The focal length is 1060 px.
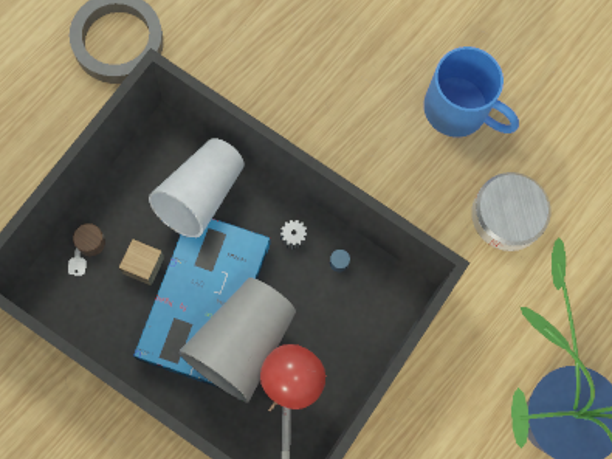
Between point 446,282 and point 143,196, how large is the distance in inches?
14.17

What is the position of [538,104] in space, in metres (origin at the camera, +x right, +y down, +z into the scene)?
(0.275, -0.147, 1.241)

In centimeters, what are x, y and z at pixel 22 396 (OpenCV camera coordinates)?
(-29.7, 17.4, 114.2)

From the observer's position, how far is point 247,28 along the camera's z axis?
49.21 inches

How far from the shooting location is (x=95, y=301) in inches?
45.85

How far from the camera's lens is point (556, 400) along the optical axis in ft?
3.51

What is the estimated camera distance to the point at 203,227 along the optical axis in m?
1.11

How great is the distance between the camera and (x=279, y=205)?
1.20m

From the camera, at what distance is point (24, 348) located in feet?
3.78

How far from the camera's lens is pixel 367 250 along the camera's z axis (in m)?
1.19

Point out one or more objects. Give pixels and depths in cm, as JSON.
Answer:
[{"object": "cube", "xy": [141, 262], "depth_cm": 114.2}, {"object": "can", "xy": [510, 211], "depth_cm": 117.2}, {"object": "mug", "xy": [467, 89], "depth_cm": 123.8}, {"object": "cylinder", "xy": [89, 239], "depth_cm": 115.2}]

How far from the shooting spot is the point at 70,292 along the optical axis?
1.17m

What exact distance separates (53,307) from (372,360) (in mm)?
349
